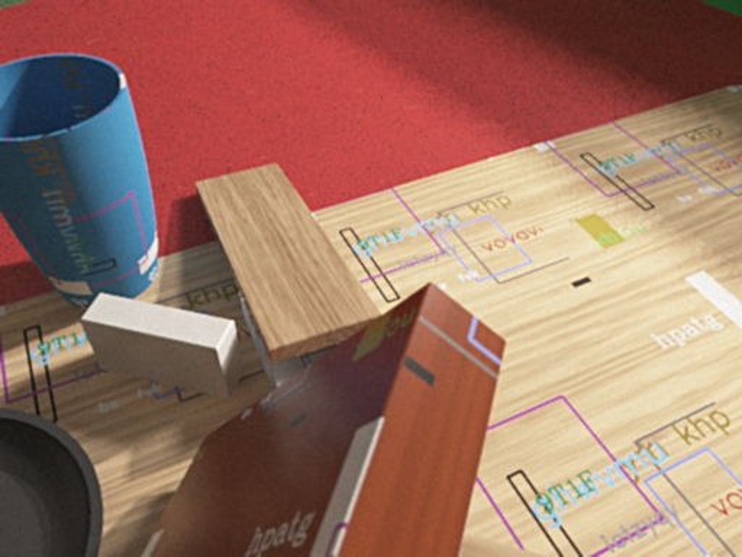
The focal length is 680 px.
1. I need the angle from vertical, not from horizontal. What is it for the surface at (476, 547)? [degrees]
90
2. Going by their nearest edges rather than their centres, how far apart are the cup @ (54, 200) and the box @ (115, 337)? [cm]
2.0
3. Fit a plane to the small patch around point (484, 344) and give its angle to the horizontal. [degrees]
37
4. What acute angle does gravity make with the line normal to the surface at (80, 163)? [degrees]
89
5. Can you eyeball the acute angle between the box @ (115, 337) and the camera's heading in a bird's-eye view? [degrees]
75
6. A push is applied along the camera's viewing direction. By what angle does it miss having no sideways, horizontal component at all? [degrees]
45
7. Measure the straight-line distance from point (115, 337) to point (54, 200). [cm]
6.4
